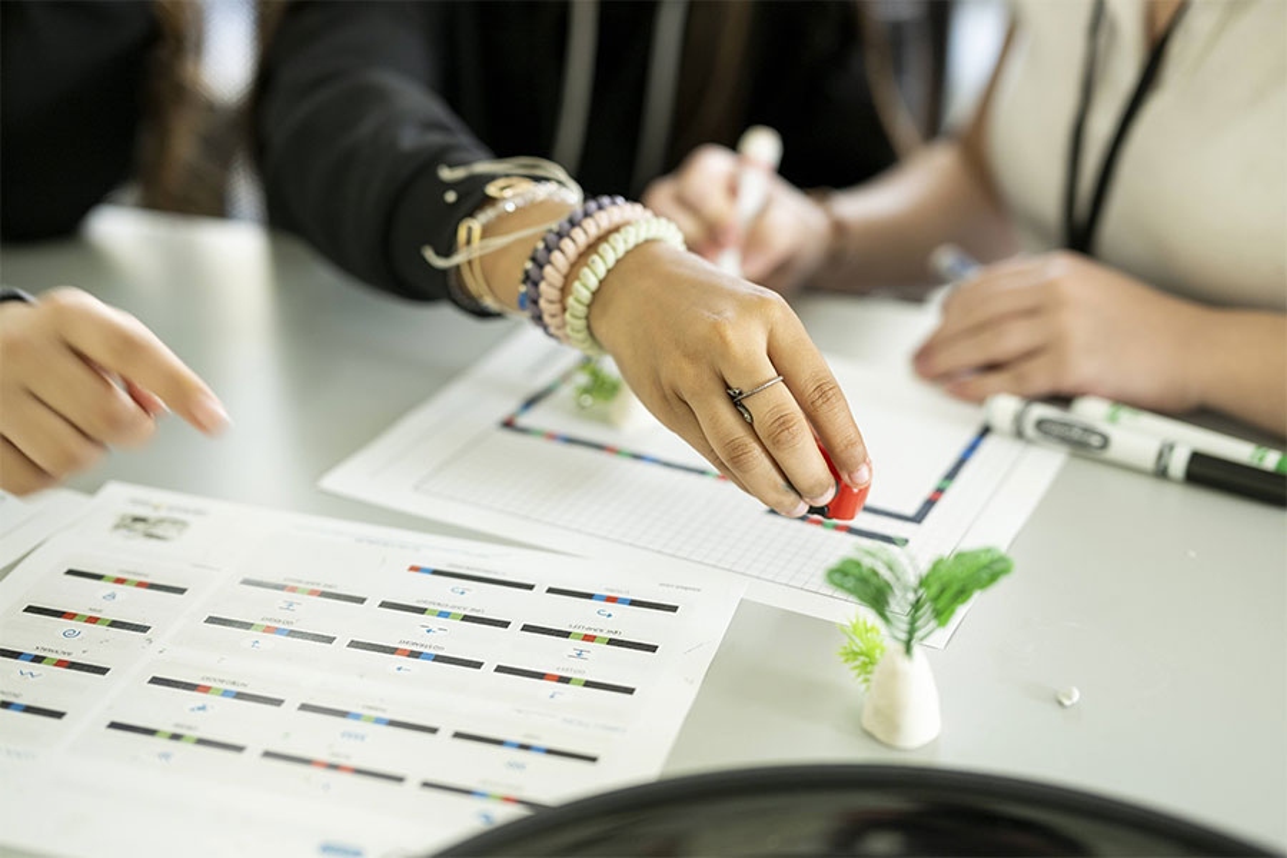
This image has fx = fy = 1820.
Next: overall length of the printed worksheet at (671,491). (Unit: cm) 31.1 centimeters
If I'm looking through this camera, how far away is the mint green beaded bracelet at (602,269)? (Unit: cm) 77.5 centimeters
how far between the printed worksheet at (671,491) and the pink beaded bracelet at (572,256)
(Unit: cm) 11.0 centimeters
